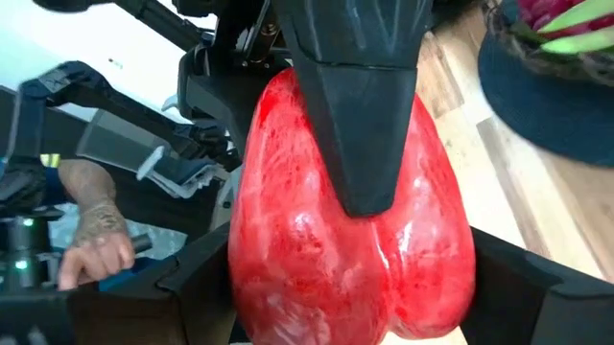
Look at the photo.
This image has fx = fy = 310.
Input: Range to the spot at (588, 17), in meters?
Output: Around 0.229 meters
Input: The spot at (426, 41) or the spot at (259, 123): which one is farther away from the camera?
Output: The spot at (426, 41)
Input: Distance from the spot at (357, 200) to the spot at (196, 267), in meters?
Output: Around 0.038 meters
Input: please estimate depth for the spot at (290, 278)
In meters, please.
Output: Around 0.068 meters
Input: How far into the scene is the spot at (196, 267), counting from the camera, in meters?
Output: Around 0.067 meters
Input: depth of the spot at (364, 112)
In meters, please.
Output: Around 0.063 meters
